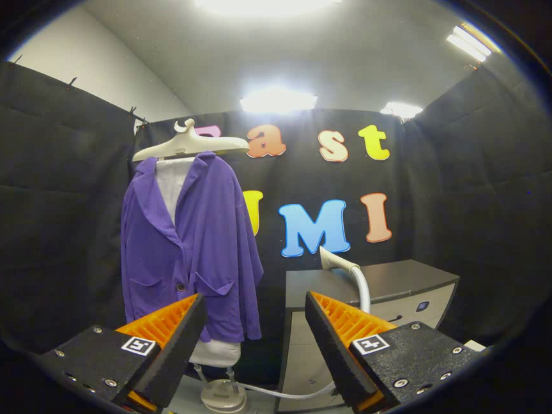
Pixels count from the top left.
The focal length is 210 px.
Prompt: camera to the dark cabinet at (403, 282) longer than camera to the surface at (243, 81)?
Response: No

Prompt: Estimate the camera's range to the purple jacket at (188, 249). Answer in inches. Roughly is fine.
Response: Its depth is about 18 in.

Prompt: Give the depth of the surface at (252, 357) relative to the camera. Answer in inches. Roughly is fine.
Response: 30 in, roughly.

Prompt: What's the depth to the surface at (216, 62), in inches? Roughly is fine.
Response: The surface at (216, 62) sits about 80 in away.

